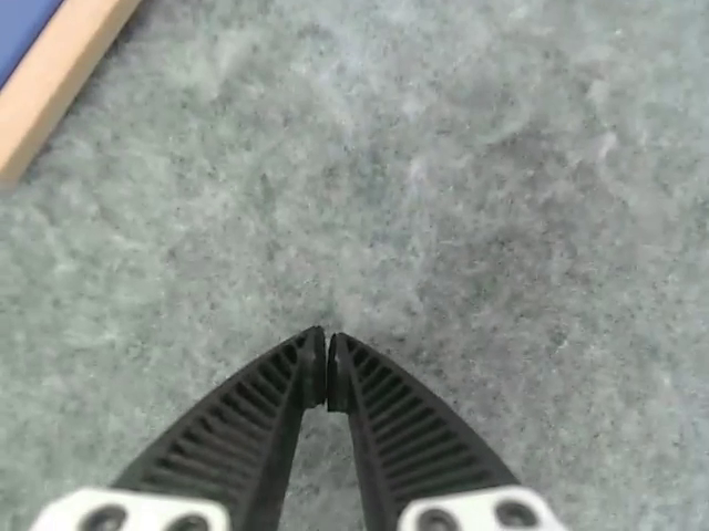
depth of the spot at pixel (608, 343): 6.0 in.
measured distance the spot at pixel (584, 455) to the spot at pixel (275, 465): 4.1 in.
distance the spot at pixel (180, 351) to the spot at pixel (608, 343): 4.9 in.
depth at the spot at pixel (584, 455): 5.9 in.
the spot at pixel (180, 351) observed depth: 5.0 in.
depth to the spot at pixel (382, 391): 4.2 in.
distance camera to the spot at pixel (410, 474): 3.3 in.
